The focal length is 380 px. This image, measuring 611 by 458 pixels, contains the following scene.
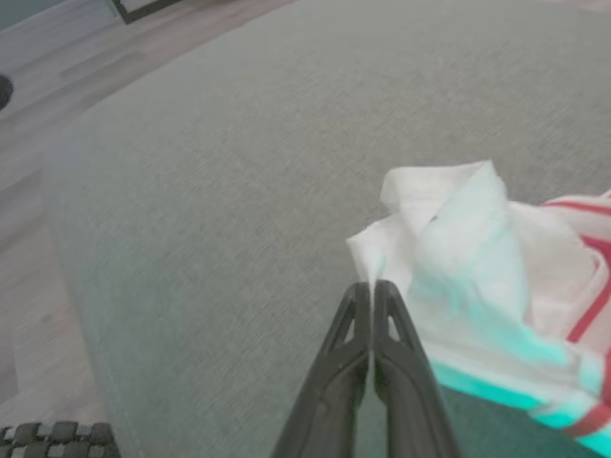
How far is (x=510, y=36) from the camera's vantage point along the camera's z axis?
1.011 feet

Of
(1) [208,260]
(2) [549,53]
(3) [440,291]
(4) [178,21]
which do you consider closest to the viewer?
(3) [440,291]

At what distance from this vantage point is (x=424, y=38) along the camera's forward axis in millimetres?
345

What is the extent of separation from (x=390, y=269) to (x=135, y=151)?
0.309m

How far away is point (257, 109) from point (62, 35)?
2.532 metres

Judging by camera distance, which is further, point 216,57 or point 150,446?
point 216,57

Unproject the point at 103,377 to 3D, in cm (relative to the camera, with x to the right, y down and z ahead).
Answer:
(-11.5, 8.5, 22.8)

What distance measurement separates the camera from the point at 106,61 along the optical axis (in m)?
1.838

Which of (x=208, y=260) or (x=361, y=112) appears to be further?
(x=361, y=112)

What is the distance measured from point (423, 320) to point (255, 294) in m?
0.116

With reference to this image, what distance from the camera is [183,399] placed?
19.2 centimetres

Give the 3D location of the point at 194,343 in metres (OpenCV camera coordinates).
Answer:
(-0.058, 0.061, 0.209)

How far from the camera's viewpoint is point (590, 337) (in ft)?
0.371

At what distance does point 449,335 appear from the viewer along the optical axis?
109 millimetres

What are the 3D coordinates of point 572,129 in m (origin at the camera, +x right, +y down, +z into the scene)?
(0.157, -0.060, 0.207)

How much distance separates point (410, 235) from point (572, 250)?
59mm

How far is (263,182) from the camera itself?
26.8 centimetres

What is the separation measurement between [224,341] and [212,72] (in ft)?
1.052

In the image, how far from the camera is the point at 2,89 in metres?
0.189

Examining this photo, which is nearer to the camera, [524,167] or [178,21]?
[524,167]

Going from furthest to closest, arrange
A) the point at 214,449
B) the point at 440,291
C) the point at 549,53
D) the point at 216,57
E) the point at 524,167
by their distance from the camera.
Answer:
the point at 216,57
the point at 549,53
the point at 524,167
the point at 214,449
the point at 440,291

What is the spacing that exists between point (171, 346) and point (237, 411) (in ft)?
0.200

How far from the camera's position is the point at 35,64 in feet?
6.940
